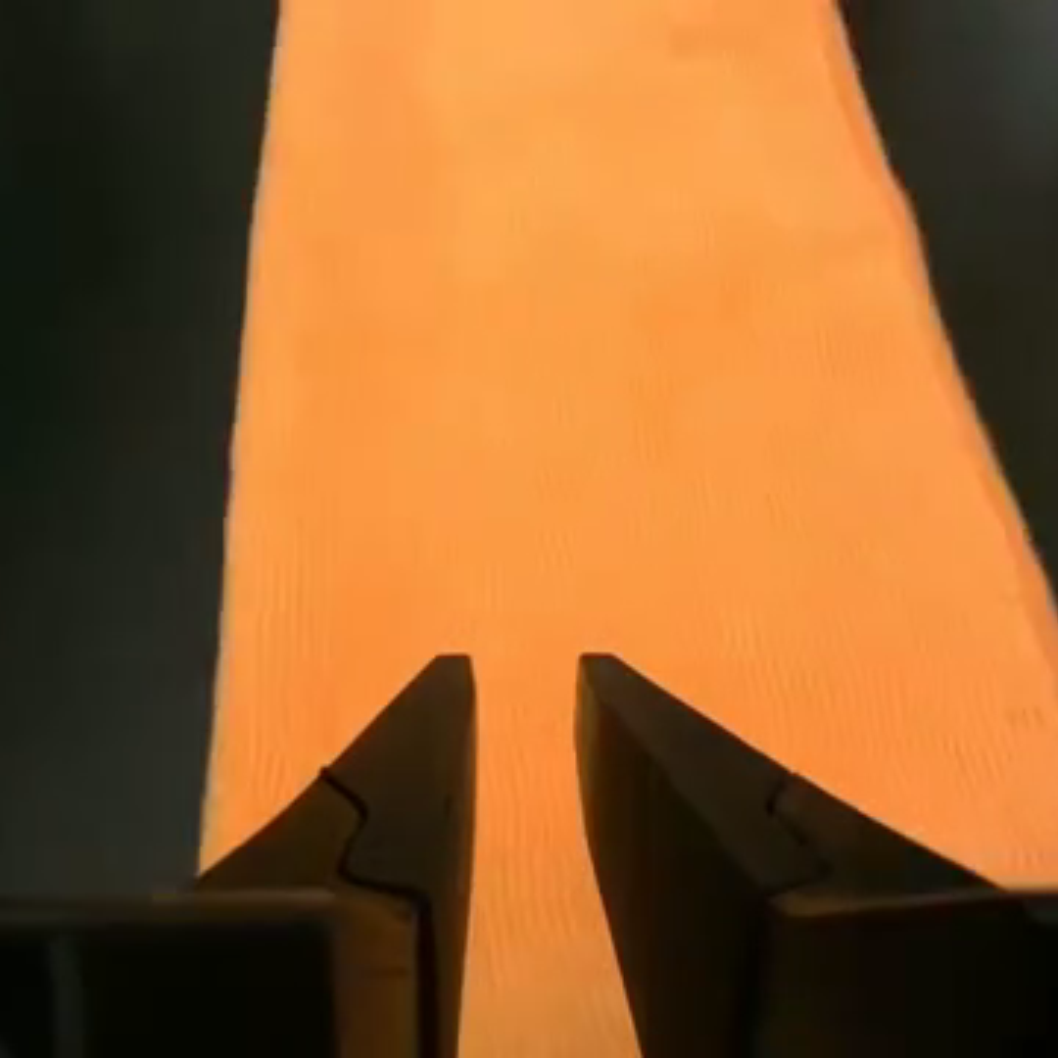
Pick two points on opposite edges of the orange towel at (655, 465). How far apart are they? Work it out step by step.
True size ≈ 15.9 cm
Opposite edges: (228, 598), (955, 373)
Apparent size = √((955 − 228)² + (598 − 373)²) = 761 px
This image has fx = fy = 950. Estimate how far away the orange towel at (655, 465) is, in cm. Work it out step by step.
Distance from the camera = focal length × true size / apparent size = 950 × 15.9 / 761 = 19.8 cm
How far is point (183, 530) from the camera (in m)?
0.18
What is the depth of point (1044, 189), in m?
0.24
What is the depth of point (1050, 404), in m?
0.20
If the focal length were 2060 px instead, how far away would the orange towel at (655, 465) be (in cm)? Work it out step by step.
Distance from the camera = focal length × true size / apparent size = 2060 × 15.9 / 761 = 43.0 cm
